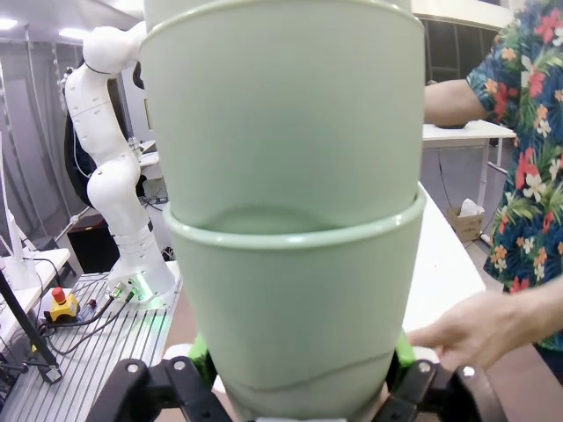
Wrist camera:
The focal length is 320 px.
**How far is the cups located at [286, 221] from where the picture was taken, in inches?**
2.6 inches, roughly.

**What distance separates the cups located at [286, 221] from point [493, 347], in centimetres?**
They're about 26.4 centimetres apart.

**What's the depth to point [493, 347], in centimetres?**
About 21.8 centimetres from the camera.

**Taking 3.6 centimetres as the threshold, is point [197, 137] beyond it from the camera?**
Yes

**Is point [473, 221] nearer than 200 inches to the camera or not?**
Yes

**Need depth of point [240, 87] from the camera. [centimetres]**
Roughly 5.5 centimetres from the viewpoint.

